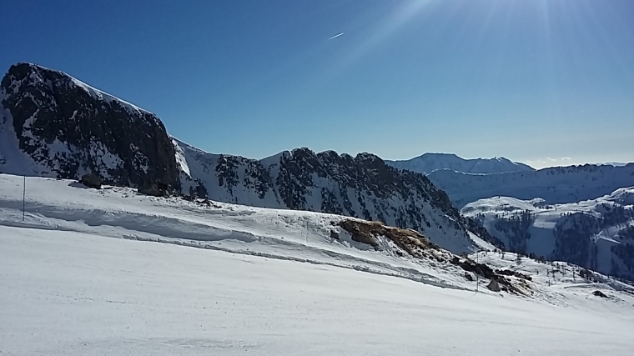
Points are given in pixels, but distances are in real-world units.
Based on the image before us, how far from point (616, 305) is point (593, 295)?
535cm

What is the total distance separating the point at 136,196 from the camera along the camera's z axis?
101 ft

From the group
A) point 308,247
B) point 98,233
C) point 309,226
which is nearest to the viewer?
point 98,233

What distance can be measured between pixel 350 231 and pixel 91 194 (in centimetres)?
2070

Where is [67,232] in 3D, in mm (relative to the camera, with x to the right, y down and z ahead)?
(-13401, 2918, 20594)

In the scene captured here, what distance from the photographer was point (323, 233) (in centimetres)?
3072

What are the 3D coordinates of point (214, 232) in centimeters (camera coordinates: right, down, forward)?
(-678, 360, 2538)

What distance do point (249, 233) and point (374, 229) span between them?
39.9 ft

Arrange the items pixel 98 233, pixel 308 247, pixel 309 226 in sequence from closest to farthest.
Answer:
1. pixel 98 233
2. pixel 308 247
3. pixel 309 226

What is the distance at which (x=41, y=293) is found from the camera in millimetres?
10172

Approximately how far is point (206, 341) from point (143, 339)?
1.26m

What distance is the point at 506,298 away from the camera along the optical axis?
2569 centimetres

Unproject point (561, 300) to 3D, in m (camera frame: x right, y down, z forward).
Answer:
(21.39, 10.72, 33.44)

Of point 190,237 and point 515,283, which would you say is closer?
point 190,237

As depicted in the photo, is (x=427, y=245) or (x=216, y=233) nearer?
(x=216, y=233)

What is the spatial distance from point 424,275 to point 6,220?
84.2 feet

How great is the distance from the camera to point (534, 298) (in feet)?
99.8

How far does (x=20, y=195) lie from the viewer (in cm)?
2580

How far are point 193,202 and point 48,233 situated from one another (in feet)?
43.1

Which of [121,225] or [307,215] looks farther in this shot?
[307,215]

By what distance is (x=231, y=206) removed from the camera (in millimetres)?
33062

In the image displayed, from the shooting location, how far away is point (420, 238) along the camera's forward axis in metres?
36.9

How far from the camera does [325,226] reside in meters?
32.0
